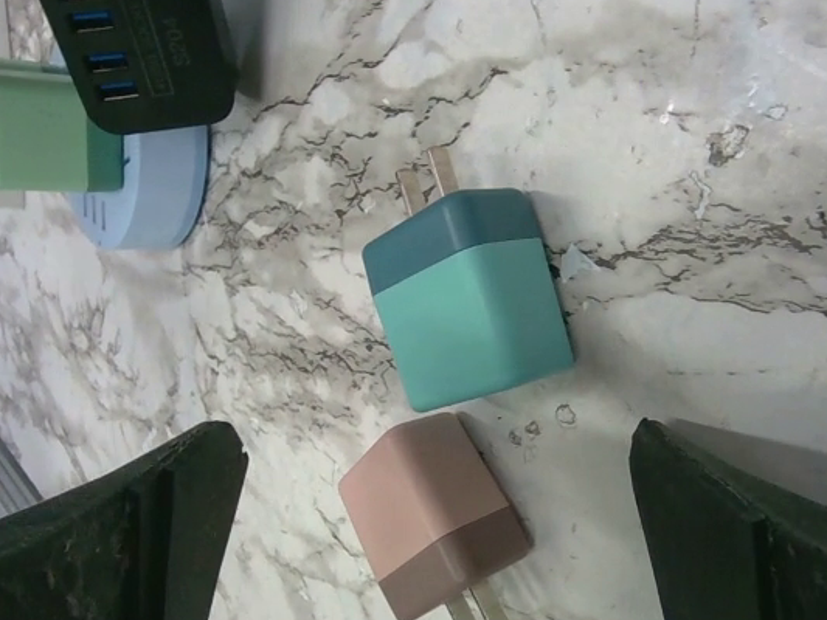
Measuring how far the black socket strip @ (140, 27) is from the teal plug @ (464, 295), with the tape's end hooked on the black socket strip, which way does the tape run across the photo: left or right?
right
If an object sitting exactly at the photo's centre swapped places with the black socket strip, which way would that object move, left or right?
left
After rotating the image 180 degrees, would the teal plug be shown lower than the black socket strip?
no
